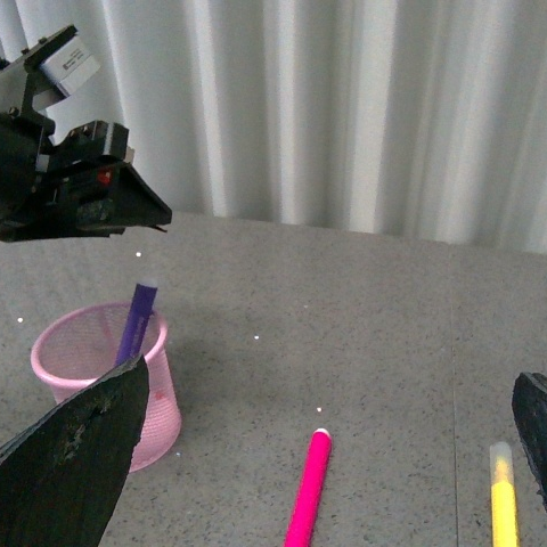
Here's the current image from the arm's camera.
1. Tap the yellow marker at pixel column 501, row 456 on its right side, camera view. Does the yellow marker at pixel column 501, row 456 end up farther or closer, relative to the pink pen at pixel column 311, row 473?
closer
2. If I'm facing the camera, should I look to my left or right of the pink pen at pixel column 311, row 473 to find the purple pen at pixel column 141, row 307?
right
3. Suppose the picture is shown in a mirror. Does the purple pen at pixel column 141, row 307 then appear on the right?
yes
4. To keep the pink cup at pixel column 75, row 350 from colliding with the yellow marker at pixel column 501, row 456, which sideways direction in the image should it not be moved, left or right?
right
